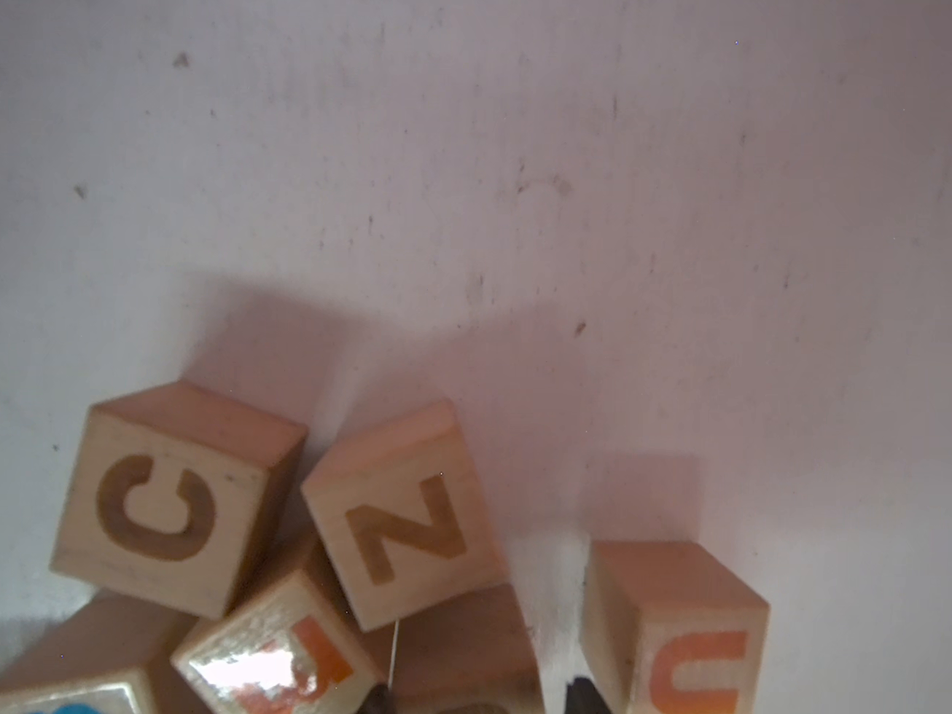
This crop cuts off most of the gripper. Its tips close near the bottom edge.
sideways alignment to the wooden block near 672,616 = Right by 3.6 cm.
forward gap from the fingertips along the tool axis to the wooden block near 672,616 = 1.0 cm.
